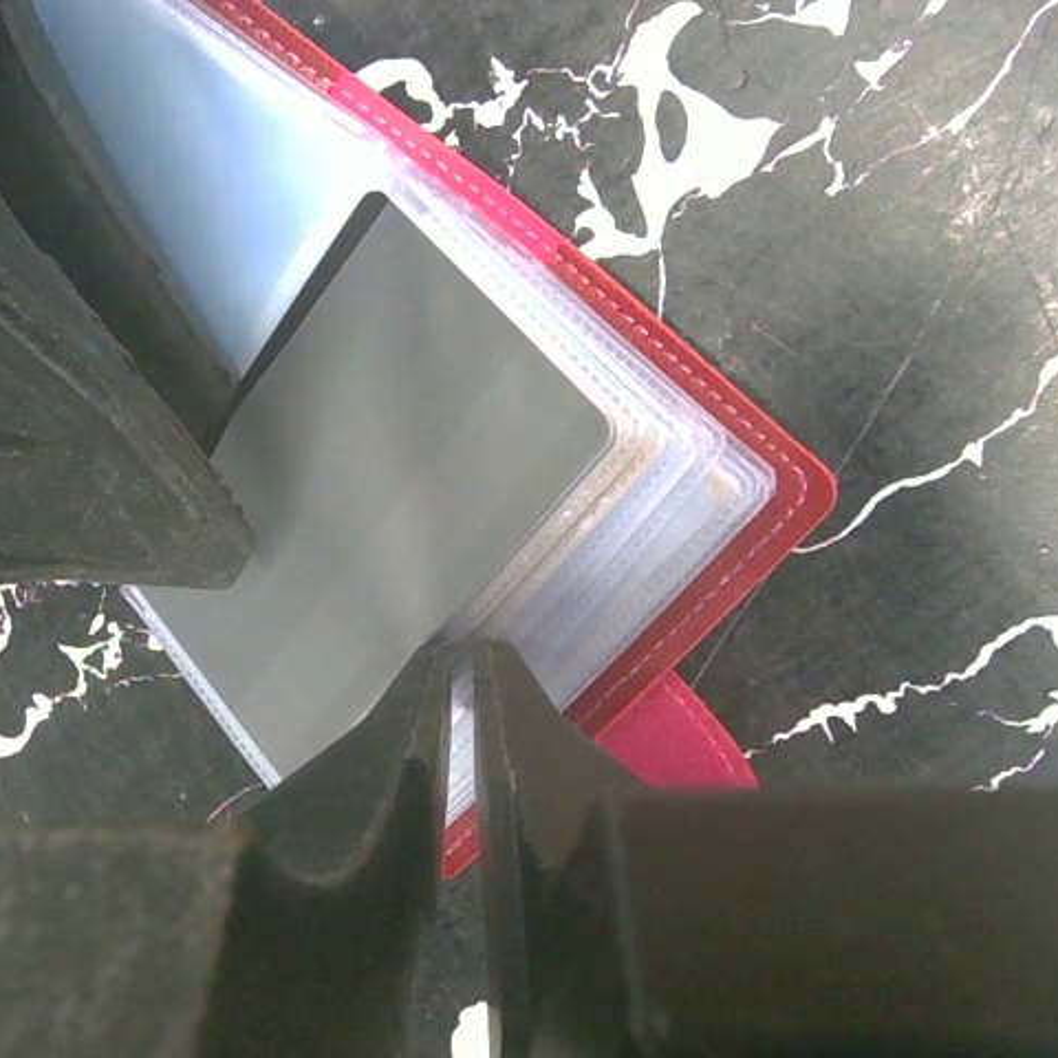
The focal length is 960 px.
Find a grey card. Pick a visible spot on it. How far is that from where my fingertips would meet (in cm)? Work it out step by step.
Where the fingertips would meet: pixel (461, 661), depth ≈ 14.9 cm
Grey card: pixel (411, 441), depth ≈ 14.4 cm
Forward = object depth - fingertip depth = 14.4 - 14.9 = -0.5 cm
Right of the fingertips ≈ -0.8 cm
Down from the fingertips ≈ -3.4 cm
Total distance = sqrt(forward^2 + right^2 + down^2) = sqrt((-0.5)^2 + (-0.8)^2 + (-3.4)^2) = 3.5 cm
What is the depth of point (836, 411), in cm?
14.1
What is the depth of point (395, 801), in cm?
8.3
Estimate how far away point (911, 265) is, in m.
0.133
